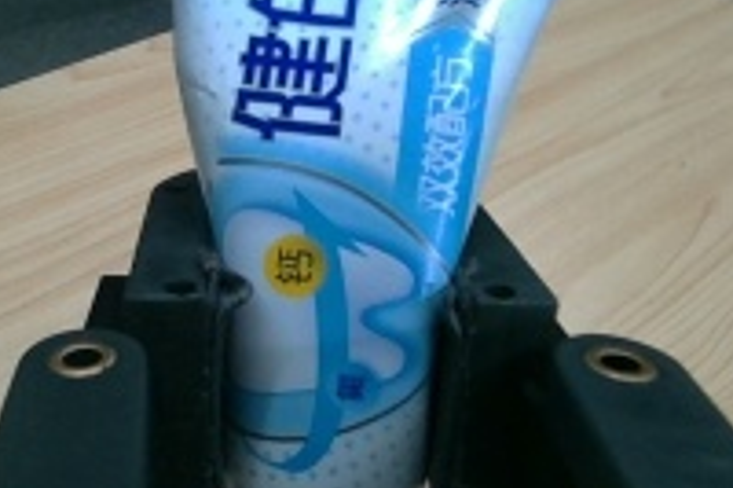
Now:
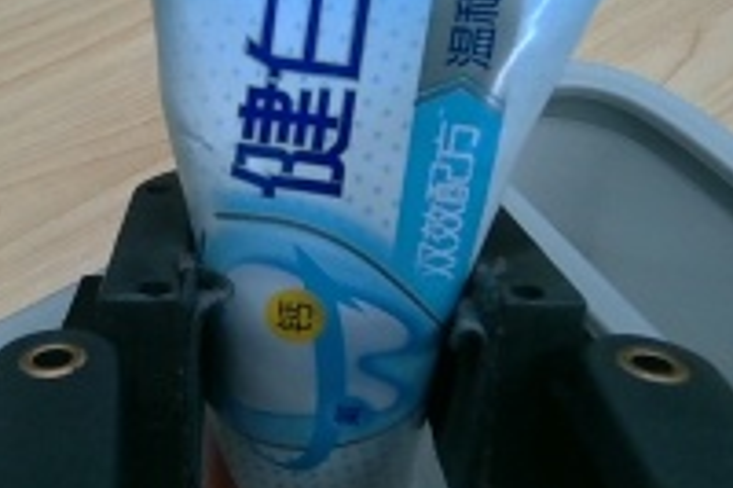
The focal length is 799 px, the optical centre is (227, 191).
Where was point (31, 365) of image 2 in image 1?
on the gripper
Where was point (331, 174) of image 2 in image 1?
moved
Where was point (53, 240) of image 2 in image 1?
out of view
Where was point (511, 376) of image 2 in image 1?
on the gripper
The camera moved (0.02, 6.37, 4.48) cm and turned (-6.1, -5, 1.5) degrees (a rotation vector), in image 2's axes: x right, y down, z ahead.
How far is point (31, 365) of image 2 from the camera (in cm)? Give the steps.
Match in image 1: it moves with the camera, so can't triangulate
Estimated depth ≈ 7.2 cm
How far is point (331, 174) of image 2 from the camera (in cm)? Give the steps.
Match in image 1: it moved, so can't triangulate
Estimated depth ≈ 8.0 cm
